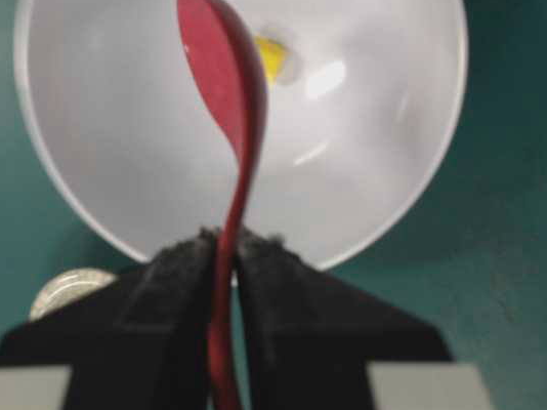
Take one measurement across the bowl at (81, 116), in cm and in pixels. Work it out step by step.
Physical span ≈ 15.2 cm
Edges: (24, 115), (458, 115)
Span in pixels = 458 - 24 = 434 px
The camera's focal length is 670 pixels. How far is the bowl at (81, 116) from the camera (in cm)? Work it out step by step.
Distance from the camera = focal length × physical span / span in pixels = 670 × 15.2 / 434 = 23.5 cm
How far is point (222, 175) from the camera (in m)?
0.28
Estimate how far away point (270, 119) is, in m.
0.28
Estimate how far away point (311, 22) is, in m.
0.27
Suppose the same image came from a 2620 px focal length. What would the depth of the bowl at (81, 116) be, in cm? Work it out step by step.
Distance from the camera = focal length × physical span / span in pixels = 2620 × 15.2 / 434 = 91.8 cm
